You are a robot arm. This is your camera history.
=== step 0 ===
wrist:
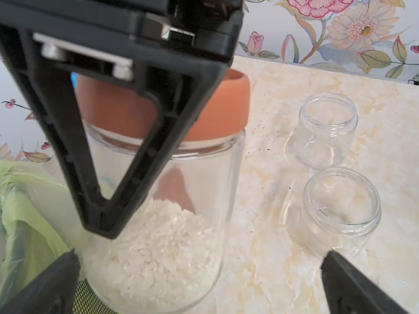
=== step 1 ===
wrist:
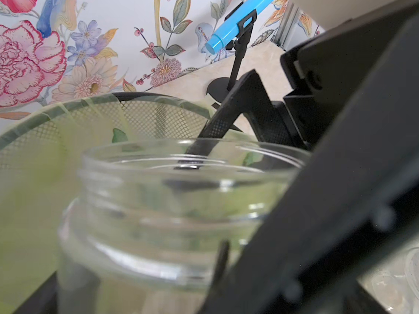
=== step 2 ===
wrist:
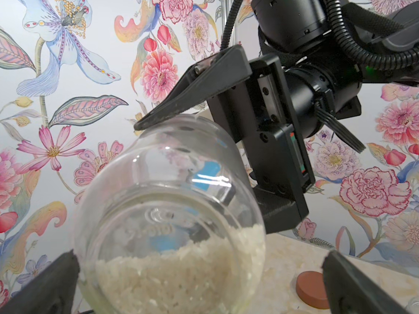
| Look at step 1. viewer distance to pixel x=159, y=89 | 59.5 cm. |
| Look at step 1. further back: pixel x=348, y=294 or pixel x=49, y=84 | Pixel x=49, y=84. |
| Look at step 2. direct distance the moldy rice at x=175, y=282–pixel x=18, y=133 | 40.9 cm. |
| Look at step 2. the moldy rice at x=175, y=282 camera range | 10.1 cm. |
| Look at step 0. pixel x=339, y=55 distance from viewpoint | 63.9 cm. |
